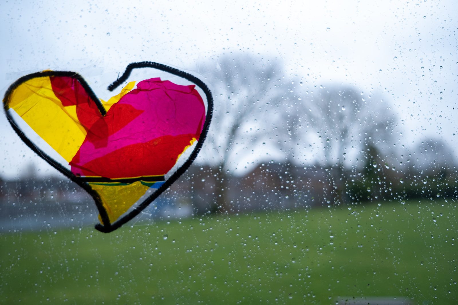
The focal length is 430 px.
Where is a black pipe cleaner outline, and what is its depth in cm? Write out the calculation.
Position in the image: (102, 110)
Edges: (9, 119), (201, 145)
Apparent span = sqrt((201 - 9)^2 + (145 - 119)^2) = 194 px
Real span: about 12.9 cm
Distance from the camera = focal length * real span / apparent span = 430 * 12.9 / 194 = 28.6 cm
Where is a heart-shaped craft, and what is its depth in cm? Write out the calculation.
Position in the image: (115, 133)
Edges: (7, 115), (199, 149)
Apparent span = sqrt((199 - 7)^2 + (149 - 115)^2) = 195 px
Real span: about 13.1 cm
Distance from the camera = focal length * real span / apparent span = 430 * 13.1 / 195 = 28.9 cm
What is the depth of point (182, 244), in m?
0.271
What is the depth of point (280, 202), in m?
0.285
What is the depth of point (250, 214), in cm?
28.0
